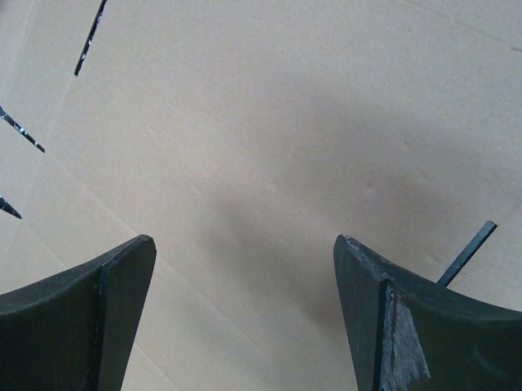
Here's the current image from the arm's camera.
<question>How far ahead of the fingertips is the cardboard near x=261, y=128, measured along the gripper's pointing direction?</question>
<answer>7.0 centimeters.</answer>
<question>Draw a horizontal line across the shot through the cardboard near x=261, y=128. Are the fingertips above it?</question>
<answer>No.</answer>
